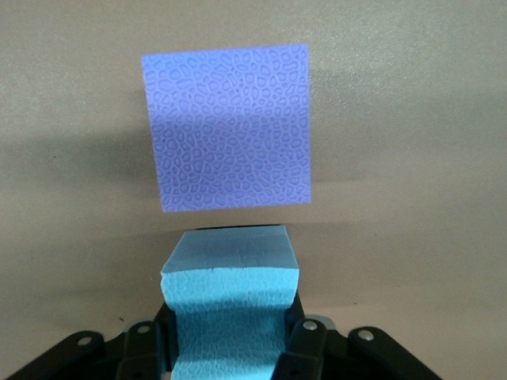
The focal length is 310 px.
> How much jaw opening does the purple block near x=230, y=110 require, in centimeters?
5.6 centimeters.
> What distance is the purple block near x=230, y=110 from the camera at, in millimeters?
108 millimeters.
